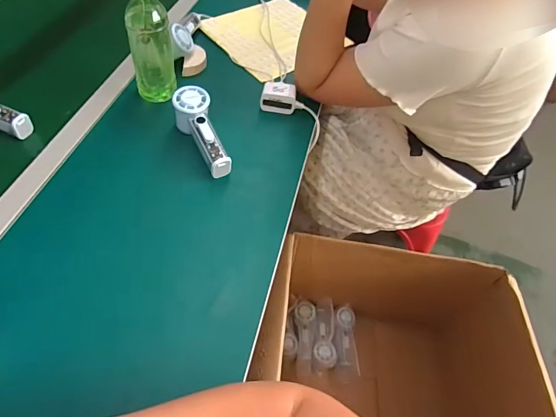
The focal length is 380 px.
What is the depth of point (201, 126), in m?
0.571
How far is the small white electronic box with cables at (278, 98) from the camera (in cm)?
67.1
